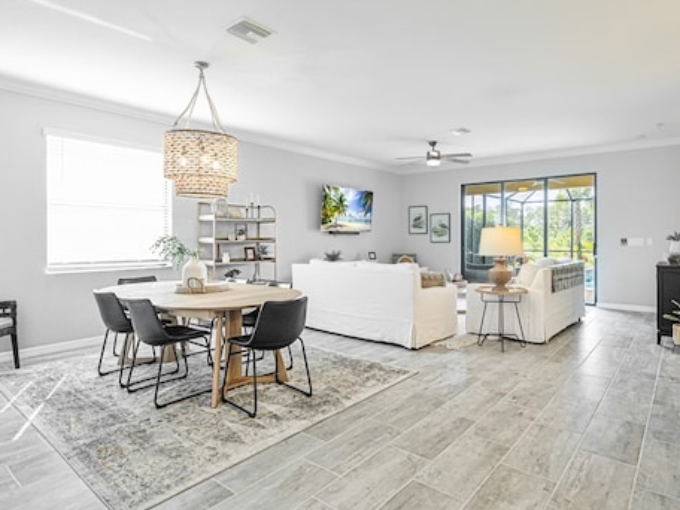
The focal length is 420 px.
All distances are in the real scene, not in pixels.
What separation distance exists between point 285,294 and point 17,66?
10.6 feet

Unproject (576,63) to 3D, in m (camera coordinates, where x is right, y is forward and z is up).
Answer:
(2.12, 3.48, 1.72)

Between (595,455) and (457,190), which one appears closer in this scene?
(595,455)

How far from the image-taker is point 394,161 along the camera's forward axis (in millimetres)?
8513

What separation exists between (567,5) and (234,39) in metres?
2.42

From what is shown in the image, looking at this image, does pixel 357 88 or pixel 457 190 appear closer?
pixel 357 88

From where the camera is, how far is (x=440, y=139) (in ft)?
21.3

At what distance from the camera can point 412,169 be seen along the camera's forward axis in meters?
9.32

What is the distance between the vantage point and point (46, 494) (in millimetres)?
2308

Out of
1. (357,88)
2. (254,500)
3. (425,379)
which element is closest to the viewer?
(254,500)

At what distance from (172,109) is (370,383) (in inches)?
159

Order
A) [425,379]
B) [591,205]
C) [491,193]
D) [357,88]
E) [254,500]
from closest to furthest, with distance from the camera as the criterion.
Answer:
[254,500]
[425,379]
[357,88]
[591,205]
[491,193]

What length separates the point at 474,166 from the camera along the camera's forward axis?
8.44 m

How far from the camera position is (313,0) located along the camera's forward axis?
2.71 meters

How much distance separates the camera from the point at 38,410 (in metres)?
3.35

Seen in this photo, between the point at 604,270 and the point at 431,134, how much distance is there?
151 inches

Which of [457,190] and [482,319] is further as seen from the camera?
[457,190]

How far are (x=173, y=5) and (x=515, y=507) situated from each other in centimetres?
352

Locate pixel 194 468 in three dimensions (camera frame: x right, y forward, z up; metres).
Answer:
(-0.75, 2.42, -1.13)

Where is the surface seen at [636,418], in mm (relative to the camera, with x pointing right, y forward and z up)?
(2016, 2699, -1108)

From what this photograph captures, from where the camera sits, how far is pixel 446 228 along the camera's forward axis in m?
8.94

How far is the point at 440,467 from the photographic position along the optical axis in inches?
89.5

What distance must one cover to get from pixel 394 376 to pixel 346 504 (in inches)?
69.5
